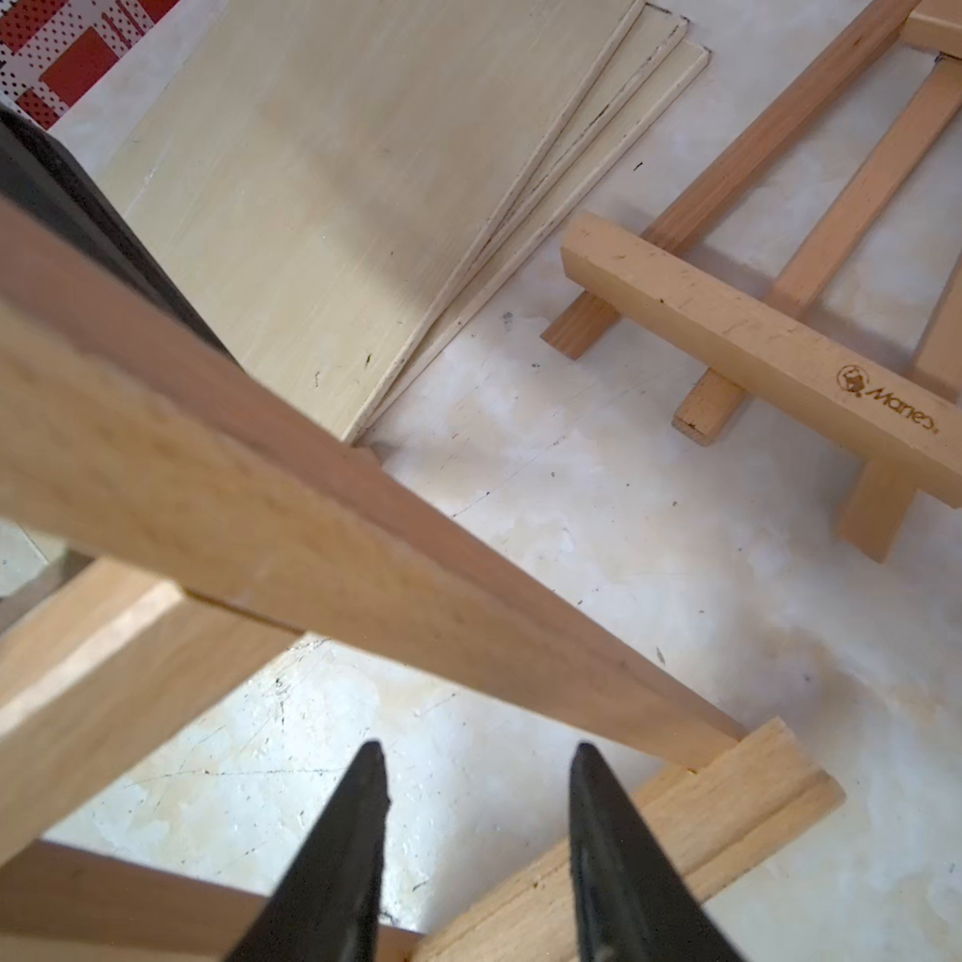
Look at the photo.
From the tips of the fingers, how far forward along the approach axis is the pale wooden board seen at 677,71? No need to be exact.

The approach depth from the fingertips to the pale wooden board seen at 677,71 is about 32 cm.

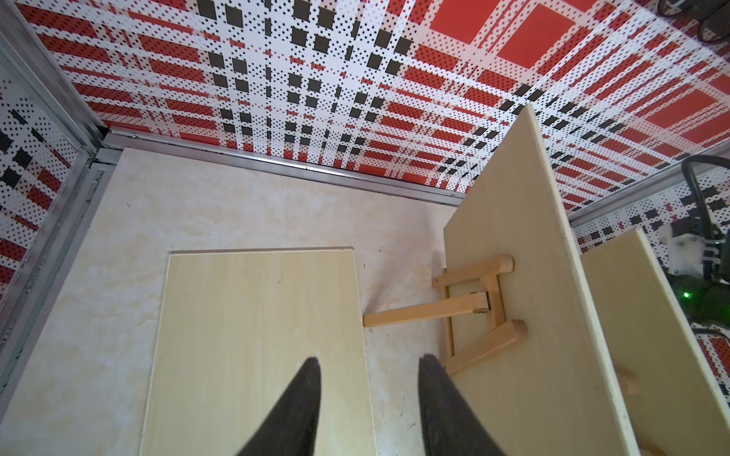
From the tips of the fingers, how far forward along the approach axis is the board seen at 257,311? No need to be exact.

The approach depth from the fingertips to the board seen at 257,311 is about 24 cm.

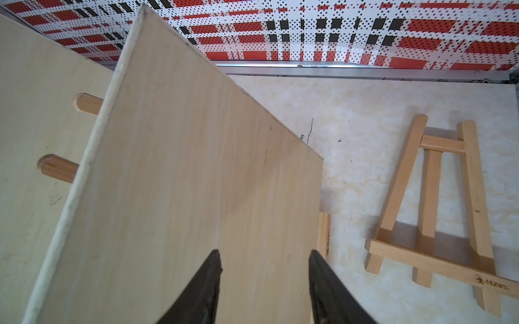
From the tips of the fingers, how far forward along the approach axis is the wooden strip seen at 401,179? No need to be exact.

The approach depth from the fingertips to the wooden strip seen at 401,179 is about 21 cm.

